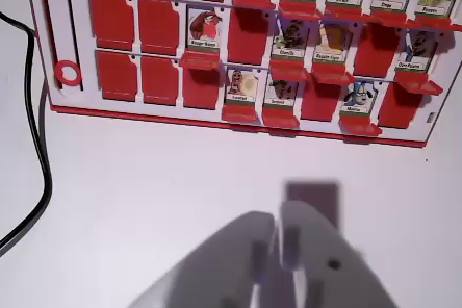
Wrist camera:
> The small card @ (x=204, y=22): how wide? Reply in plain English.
I'd say 0.025 m.
